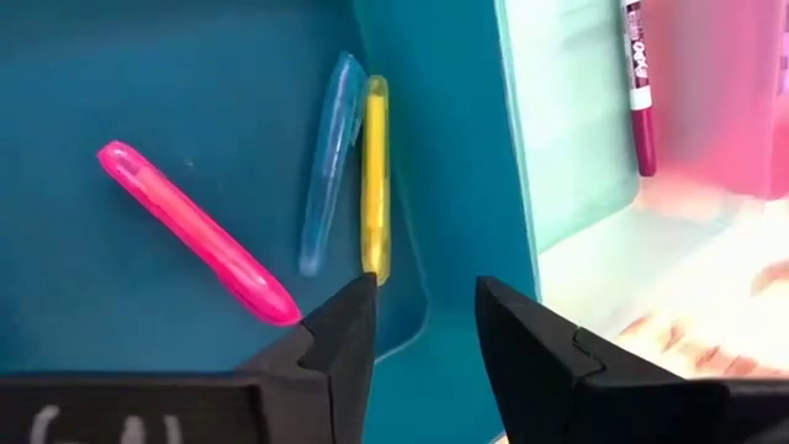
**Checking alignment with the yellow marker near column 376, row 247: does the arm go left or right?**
left

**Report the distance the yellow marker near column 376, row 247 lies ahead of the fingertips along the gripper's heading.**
0.063 m

